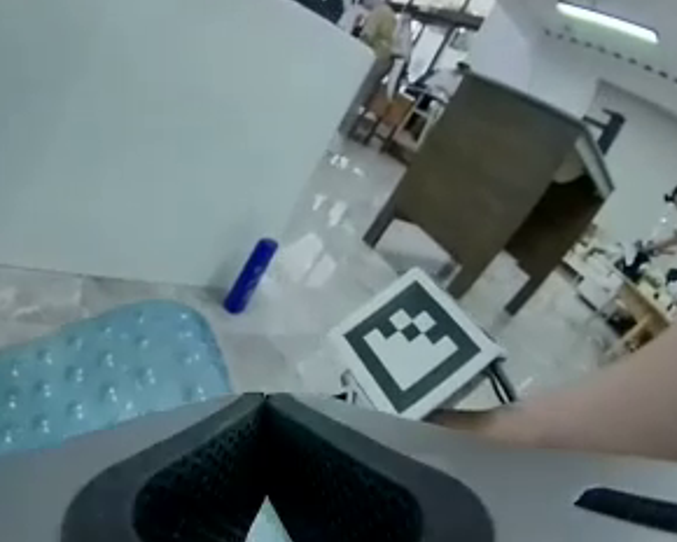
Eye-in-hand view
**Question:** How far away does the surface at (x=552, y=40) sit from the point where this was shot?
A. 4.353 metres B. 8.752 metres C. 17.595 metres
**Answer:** A

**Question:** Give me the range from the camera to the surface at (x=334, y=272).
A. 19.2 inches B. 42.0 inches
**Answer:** B

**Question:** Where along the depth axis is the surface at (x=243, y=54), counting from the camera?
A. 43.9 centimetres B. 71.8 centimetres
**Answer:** A

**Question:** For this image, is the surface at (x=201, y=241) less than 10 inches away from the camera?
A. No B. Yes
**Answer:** A

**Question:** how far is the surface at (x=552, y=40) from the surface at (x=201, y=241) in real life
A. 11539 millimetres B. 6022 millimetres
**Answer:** B

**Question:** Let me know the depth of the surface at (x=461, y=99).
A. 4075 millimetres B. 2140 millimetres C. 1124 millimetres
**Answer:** C

